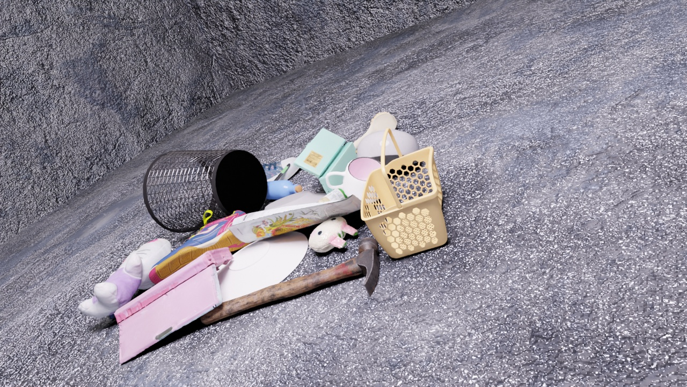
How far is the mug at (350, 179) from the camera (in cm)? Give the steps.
Edge pixels: (323, 198), (379, 163)
Real size ≈ 13.4 cm
Size in pixels = √((379 − 323)² + (198 − 163)²) = 66 px
Focal length ≈ 490 px
Depth = focal length × real size / size in pixels = 490 × 13.4 / 66 = 99.5 cm
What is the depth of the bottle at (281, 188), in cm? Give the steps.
Edge pixels: (267, 190), (302, 188)
Real size ≈ 8.8 cm
Size in pixels = √((302 − 267)² + (190 − 188)²) = 35 px
Depth = focal length × real size / size in pixels = 490 × 8.8 / 35 = 123.2 cm
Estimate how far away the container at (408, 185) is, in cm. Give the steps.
Edge pixels: (389, 128), (404, 257)
Real size ≈ 21.1 cm
Size in pixels = √((404 − 389)² + (257 − 128)²) = 130 px
Depth = focal length × real size / size in pixels = 490 × 21.1 / 130 = 79.5 cm
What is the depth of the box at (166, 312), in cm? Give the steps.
Edge pixels: (118, 331), (232, 257)
Real size ≈ 25.0 cm
Size in pixels = √((232 − 118)² + (331 − 257)²) = 136 px
Depth = focal length × real size / size in pixels = 490 × 25.0 / 136 = 90.1 cm
